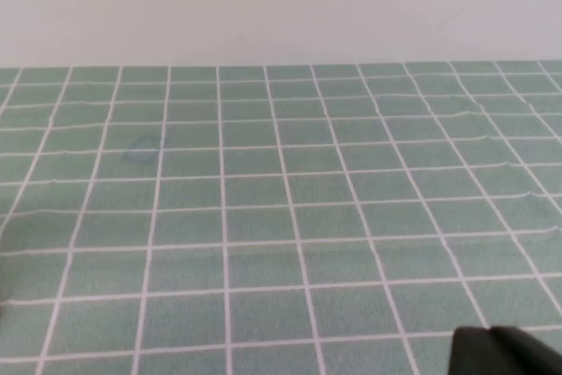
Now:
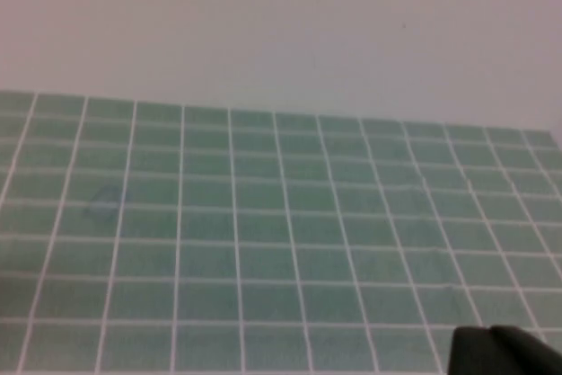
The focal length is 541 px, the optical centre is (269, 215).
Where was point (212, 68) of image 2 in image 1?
[243, 20]
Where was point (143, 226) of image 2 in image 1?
[184, 165]
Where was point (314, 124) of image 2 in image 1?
[355, 71]
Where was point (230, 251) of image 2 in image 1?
[278, 180]
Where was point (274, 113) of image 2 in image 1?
[311, 65]
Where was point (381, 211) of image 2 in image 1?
[440, 136]
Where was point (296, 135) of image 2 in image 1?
[337, 81]
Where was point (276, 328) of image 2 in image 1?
[338, 244]
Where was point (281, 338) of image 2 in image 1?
[345, 252]
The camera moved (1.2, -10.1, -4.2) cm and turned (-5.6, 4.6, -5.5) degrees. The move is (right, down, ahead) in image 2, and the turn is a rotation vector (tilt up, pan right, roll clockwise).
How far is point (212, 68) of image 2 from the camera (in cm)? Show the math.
Match in image 1: (243, 20)
Lens distortion: small
Without the rotation = (243, 20) rotated by (5.6, -4.6, 5.5) degrees = (220, -47)
Disparity in y = -47 - 68 = -115 px
Pixels from centre = -47 - 215 = -262 px
Depth = (focal length * move down - pixels from centre * move ahead) / disparity = (541 * (-10.1) - (-262) * (-4.2)) / (-115) = (-5464.1 - 1100.4) / (-115) = -6564.5 / (-115) = 57.1 cm
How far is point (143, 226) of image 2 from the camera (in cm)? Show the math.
Match in image 1: (184, 165)
Lens distortion: small
Without the rotation = (184, 165) rotated by (5.6, -4.6, 5.5) degrees = (145, 99)
Disparity in y = 99 - 226 = -127 px
Pixels from centre = 99 - 215 = -116 px
Depth = (focal length * move down - pixels from centre * move ahead) / disparity = (541 * (-10.1) - (-116) * (-4.2)) / (-127) = (-5464.1 - 487.2) / (-127) = -5951.3 / (-127) = 46.9 cm
